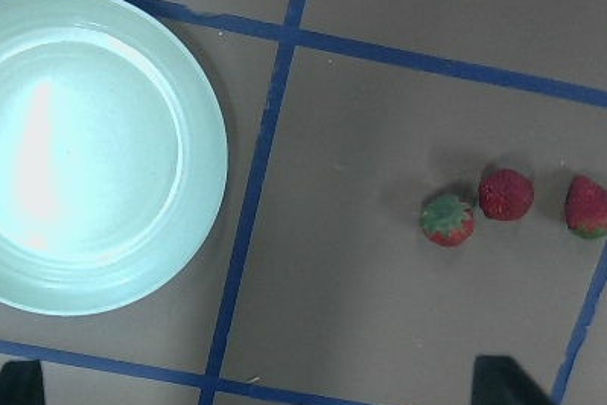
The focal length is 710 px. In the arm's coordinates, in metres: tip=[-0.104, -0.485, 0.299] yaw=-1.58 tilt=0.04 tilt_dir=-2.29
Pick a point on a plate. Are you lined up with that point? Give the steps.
Plate: at (60, 139)
Going straight down, the gripper lands at: (221, 161)
Gap right in the image ≈ -0.098 m
Gap up in the image ≈ 0.014 m
Image right, in the arm's axes = (cos(yaw), sin(yaw)) = (cos(-1.58), sin(-1.58)) = (-0.009, -1.000)
Image up, in the arm's axes = (-sin(yaw), cos(yaw)) = (1.000, -0.009)
Move = gap right × image right + gap up × image up = -0.098 × (-0.009, -1.000) + 0.014 × (1.000, -0.009) = (0.015, 0.098) m
Target = tip + move = (-0.104, -0.485) + (0.015, 0.098) = (-0.089, -0.387) m
Distance to move = √(0.015² + 0.098²) = 0.099 m
Lined up (within 0.02 m)? 0.099 ≥ 0.02, so no
